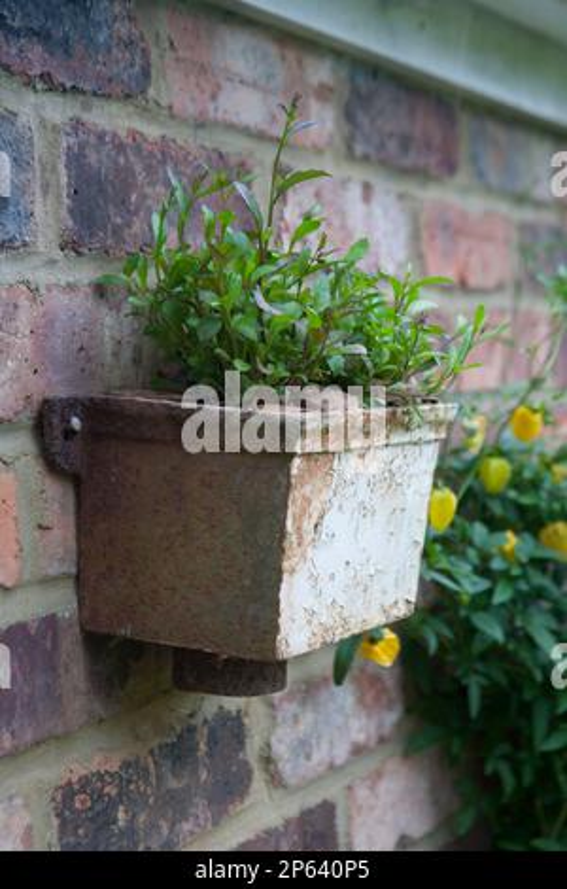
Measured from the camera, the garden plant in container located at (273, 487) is 103.7 centimeters away.
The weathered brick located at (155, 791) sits 116.8 centimeters from the camera.
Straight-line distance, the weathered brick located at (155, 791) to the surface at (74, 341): 27.5 centimeters.
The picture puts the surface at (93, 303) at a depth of 110.5 centimeters.
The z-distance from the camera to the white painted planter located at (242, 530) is 104.9 centimeters.
